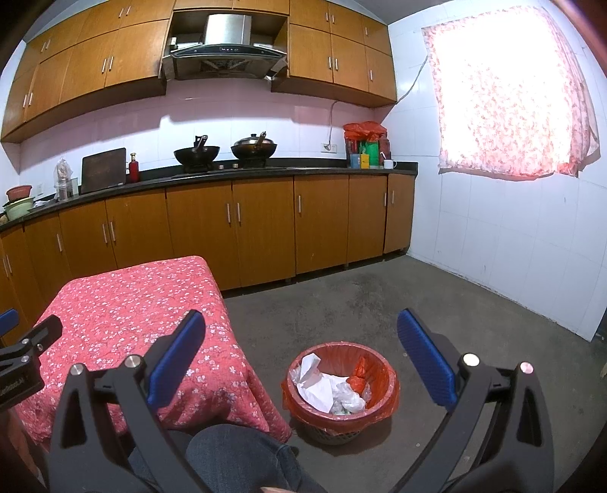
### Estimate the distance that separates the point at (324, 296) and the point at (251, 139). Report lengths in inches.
45.2 inches

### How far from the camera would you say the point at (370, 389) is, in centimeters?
59.2 centimeters

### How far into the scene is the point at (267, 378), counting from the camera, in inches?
33.1 inches

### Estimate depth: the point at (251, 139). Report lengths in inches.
56.0 inches

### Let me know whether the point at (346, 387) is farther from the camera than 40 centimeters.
yes

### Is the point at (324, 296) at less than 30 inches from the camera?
no

